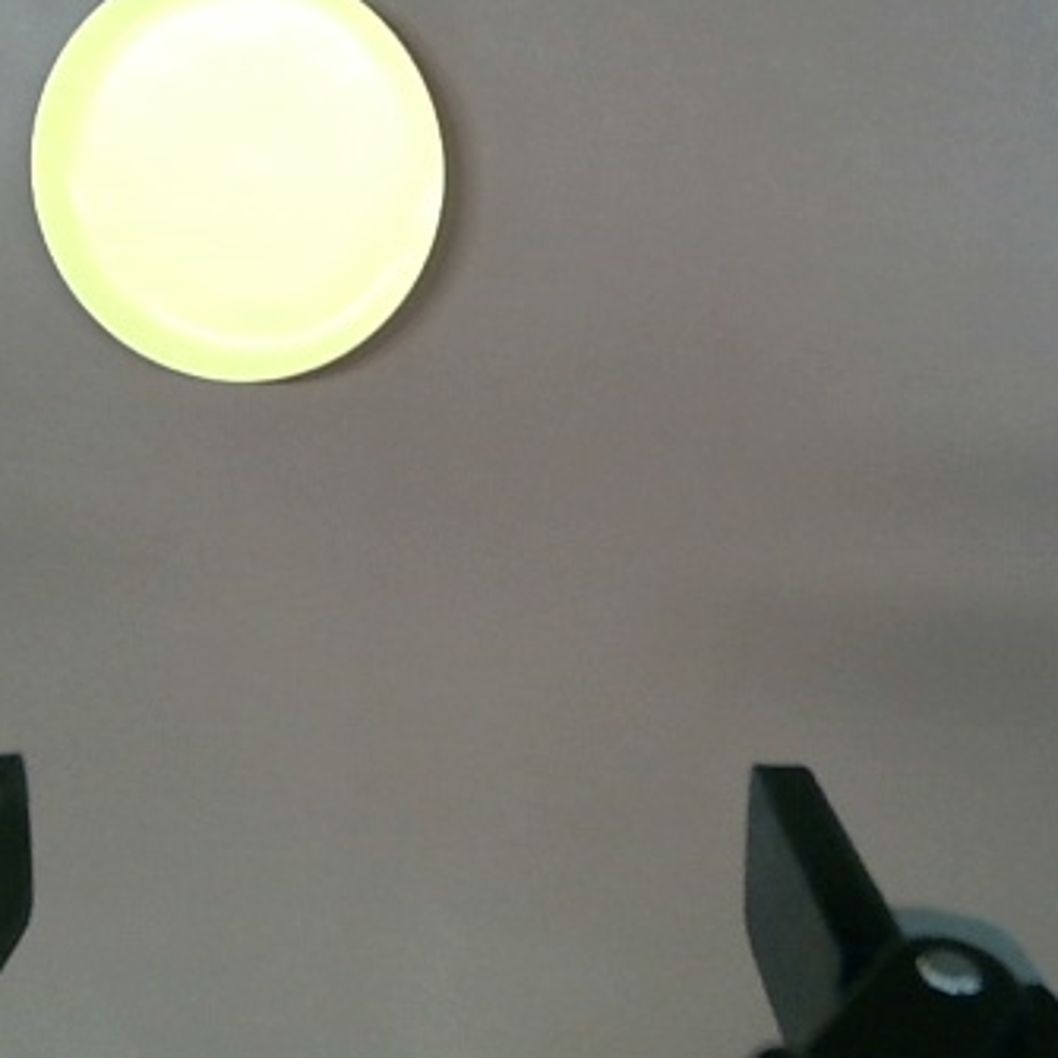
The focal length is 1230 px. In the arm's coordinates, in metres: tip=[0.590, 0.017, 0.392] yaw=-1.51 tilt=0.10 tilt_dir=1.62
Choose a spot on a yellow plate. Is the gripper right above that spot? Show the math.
Yellow plate: at (238, 153)
Going straight down, the gripper lands at: (540, 379)
Gap right in the picture ≈ -0.135 m
Gap up in the picture ≈ 0.104 m
Picture right, in the arm's axes = (cos(yaw), sin(yaw)) = (cos(-1.51), sin(-1.51)) = (0.061, -0.998)
Picture up, in the arm's axes = (-sin(yaw), cos(yaw)) = (0.998, 0.061)
Move = gap right · picture right + gap up · picture up = -0.135 · (0.061, -0.998) + 0.104 · (0.998, 0.061) = (0.096, 0.141) m
Goal = tip + move = (0.590, 0.017) + (0.096, 0.141) = (0.686, 0.158) m
Distance to move = √(0.096² + 0.141²) = 0.171 m
Lined up (within 0.02 m)? 0.171 ≥ 0.02, so no
